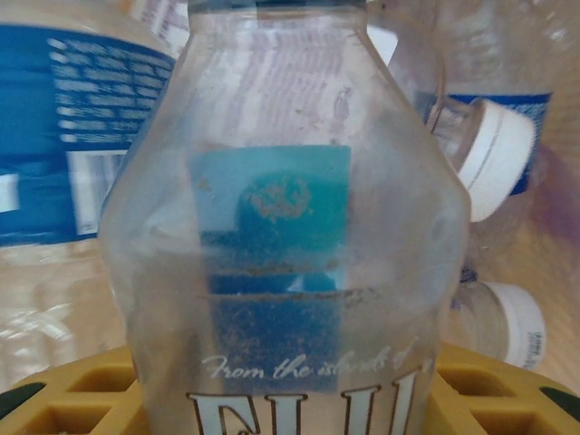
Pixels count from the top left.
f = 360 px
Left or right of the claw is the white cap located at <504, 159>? right
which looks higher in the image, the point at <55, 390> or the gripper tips the gripper tips
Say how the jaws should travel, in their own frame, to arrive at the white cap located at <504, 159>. 7.2 cm right, then 3.5 cm up, then 4.9 cm forward
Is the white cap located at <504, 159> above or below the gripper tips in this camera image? above
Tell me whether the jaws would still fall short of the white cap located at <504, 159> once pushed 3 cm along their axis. yes
